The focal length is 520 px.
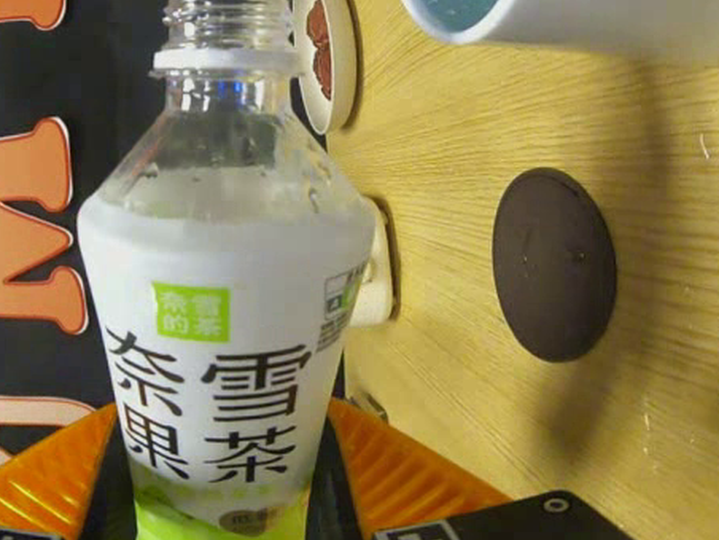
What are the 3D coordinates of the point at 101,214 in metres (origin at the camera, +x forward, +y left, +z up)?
(0.084, 0.046, 0.011)

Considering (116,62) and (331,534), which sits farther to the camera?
(116,62)

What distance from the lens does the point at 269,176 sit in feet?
0.30

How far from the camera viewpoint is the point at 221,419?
0.10 metres

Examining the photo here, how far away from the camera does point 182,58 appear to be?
0.278 ft

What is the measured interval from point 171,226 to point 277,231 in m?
0.02

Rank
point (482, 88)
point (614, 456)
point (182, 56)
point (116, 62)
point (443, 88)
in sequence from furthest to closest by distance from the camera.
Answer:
point (116, 62) → point (443, 88) → point (482, 88) → point (614, 456) → point (182, 56)

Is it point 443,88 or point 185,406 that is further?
point 443,88

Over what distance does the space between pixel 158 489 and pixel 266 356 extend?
0.06 metres

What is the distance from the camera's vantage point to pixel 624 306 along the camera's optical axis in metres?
0.20

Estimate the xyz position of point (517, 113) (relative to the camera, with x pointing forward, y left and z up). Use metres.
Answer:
(0.253, -0.086, 0.087)

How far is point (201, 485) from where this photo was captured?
111 mm

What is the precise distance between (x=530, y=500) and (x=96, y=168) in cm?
71.0

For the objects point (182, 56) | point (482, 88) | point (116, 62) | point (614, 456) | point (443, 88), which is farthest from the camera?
point (116, 62)

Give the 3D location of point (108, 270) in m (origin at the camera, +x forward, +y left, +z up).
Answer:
(0.086, 0.044, -0.001)

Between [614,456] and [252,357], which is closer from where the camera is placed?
[252,357]

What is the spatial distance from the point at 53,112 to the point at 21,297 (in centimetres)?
32.5

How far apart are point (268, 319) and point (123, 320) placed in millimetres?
28

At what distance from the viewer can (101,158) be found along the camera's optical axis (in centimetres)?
64.0

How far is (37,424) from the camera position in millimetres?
728

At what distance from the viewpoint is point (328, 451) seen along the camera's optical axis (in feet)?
0.43

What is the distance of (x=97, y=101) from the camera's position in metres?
0.62

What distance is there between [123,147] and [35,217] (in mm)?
178
